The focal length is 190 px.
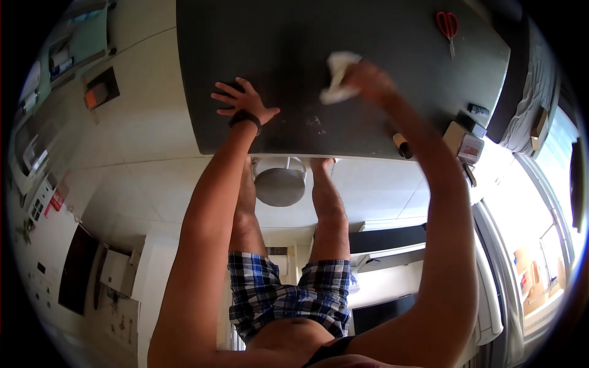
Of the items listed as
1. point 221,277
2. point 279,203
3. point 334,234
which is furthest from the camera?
point 279,203

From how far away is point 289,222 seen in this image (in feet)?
5.536

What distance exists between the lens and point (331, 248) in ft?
2.003

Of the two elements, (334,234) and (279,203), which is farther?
(279,203)

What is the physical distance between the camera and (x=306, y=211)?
158.5cm

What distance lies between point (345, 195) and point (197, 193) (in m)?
1.381

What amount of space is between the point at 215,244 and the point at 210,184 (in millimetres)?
99

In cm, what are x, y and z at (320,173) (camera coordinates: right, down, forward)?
(12.5, -5.8, 96.0)

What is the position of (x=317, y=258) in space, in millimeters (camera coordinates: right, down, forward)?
(77, 257, 628)

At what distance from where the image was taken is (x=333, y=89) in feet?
1.347

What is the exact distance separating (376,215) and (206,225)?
1.583 meters

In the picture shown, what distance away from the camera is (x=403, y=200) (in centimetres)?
151.0

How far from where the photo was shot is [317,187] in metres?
0.884

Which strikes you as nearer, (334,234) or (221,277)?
(221,277)

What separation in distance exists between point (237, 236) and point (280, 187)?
0.437 metres

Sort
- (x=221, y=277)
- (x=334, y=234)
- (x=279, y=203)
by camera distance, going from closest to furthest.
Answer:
1. (x=221, y=277)
2. (x=334, y=234)
3. (x=279, y=203)

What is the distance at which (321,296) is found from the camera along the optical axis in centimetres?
55.3

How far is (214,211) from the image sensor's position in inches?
10.87

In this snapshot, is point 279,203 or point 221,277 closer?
point 221,277

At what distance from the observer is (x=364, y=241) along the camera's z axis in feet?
5.336

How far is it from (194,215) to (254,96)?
32.5 centimetres

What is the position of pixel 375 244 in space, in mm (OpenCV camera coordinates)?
(752, 557, 1605)

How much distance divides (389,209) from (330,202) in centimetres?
106.9
